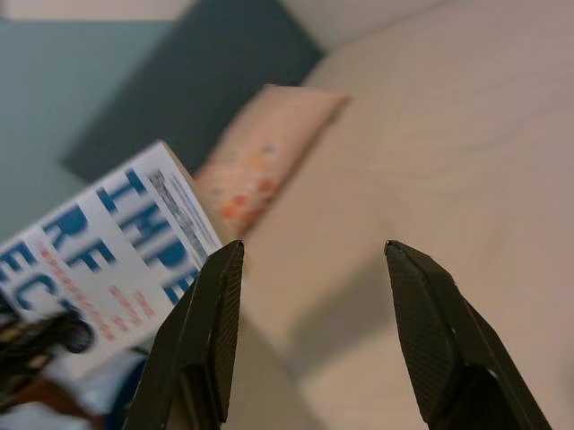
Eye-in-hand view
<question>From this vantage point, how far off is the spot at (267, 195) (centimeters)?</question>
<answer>93.9 centimeters.</answer>
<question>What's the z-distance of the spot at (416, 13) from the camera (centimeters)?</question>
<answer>85.5 centimeters.</answer>
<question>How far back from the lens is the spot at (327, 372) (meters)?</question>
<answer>0.511 meters.</answer>
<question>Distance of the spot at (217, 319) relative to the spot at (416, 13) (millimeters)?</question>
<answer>973 millimeters.</answer>
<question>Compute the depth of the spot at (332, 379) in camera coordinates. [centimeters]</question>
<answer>49.6 centimeters.</answer>
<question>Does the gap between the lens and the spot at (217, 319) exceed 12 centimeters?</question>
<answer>No.</answer>
